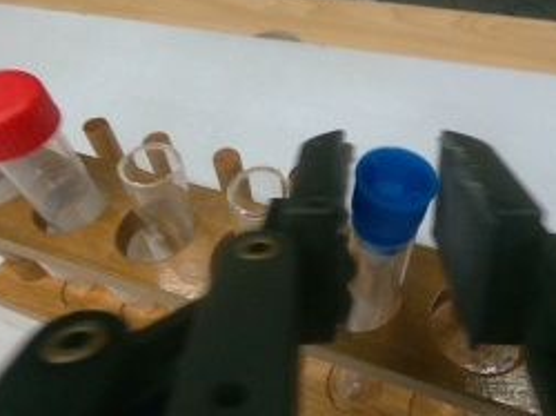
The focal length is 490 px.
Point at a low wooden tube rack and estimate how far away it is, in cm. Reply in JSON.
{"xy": [394, 354], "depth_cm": 10.4}
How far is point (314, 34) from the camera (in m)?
0.39
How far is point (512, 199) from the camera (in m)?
0.07
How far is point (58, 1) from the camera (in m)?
0.44
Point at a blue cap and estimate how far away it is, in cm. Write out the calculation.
Location: (394, 176)
Edges: (365, 244), (409, 152)
Apparent size = sqrt((409 - 365)^2 + (244 - 152)^2) = 102 px
Actual size ≈ 1.8 cm
Depth = focal length * actual size / apparent size = 490 * 1.8 / 102 = 8.6 cm
